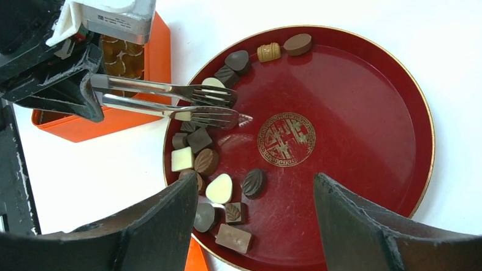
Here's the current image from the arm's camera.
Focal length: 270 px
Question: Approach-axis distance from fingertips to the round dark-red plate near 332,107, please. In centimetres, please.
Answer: Approximately 15.7 cm.

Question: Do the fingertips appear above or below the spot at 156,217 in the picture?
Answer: In the picture, the fingertips are above the spot at 156,217.

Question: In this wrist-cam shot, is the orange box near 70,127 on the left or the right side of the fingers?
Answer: My answer: left.

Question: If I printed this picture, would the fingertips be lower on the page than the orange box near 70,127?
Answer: Yes.

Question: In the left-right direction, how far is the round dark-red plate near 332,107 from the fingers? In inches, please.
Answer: I'd say 3.6 in to the right.

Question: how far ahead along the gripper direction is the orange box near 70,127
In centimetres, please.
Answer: 16.9 cm or so.

